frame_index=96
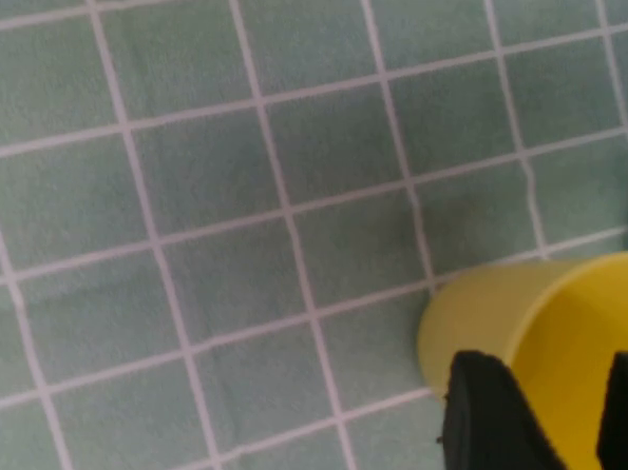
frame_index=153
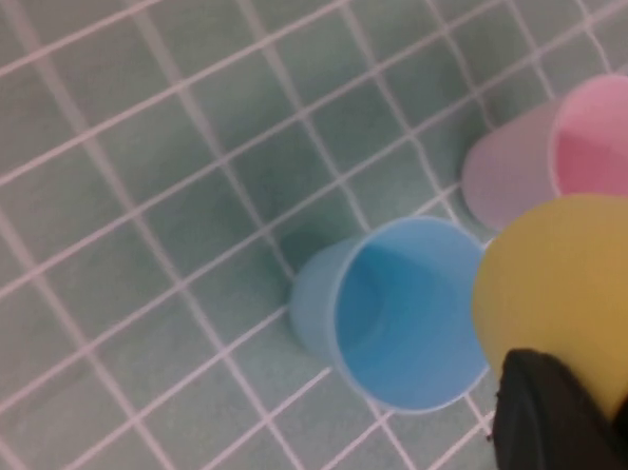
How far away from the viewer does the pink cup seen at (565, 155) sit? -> 0.350 meters
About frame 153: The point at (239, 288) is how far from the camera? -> 0.305 meters
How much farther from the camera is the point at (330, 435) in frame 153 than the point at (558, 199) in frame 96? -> 0.064 meters
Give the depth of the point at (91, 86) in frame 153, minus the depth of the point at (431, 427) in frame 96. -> 0.053 meters
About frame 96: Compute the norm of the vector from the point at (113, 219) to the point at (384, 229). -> 0.096 meters
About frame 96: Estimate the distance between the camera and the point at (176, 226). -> 0.221 meters
